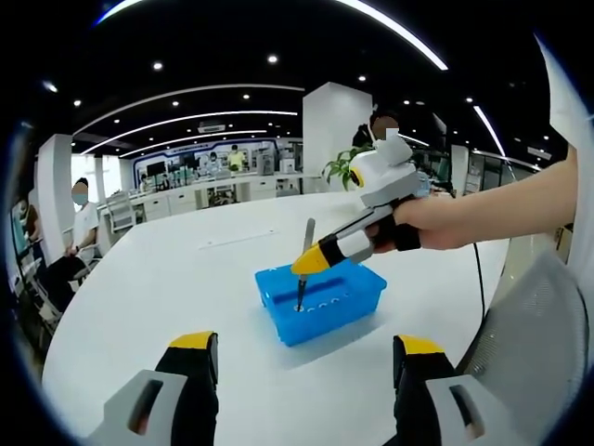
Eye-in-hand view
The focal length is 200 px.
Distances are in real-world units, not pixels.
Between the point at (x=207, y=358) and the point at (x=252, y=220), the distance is 690 mm.
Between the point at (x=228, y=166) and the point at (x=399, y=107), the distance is 4516 mm.
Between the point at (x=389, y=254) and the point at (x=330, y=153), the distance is 2635 mm.
